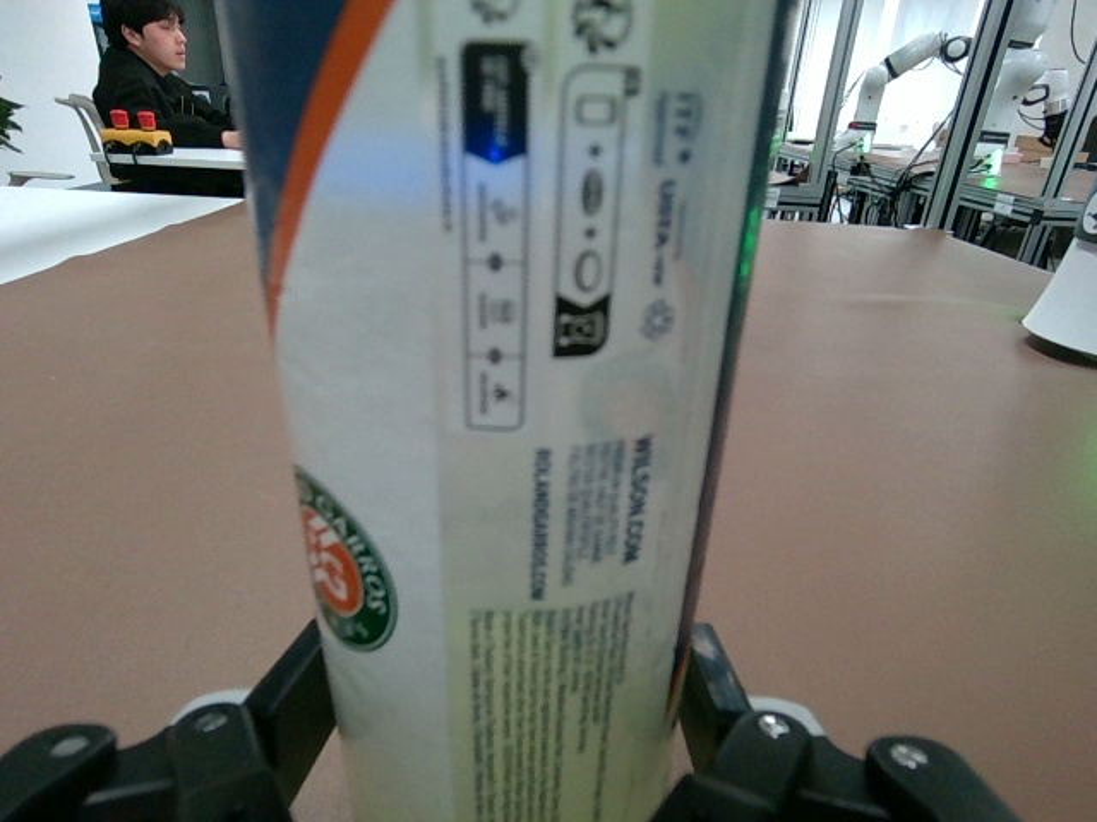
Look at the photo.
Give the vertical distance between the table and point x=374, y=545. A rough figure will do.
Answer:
roughly 0.12 metres
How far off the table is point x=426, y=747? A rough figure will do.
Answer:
roughly 0.09 metres
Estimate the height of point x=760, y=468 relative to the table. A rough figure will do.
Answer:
roughly 0.00 metres
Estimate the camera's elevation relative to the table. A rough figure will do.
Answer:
roughly 0.18 metres
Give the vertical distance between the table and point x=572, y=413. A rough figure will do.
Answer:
roughly 0.15 metres
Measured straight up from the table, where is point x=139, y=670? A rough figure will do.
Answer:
roughly 0.00 metres
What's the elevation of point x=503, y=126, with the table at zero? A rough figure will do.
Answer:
roughly 0.18 metres
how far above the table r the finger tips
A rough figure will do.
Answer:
roughly 0.05 metres
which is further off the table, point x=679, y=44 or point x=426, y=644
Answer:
point x=679, y=44
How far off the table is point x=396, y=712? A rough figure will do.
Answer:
roughly 0.09 metres
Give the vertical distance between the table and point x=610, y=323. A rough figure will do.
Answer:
roughly 0.16 metres
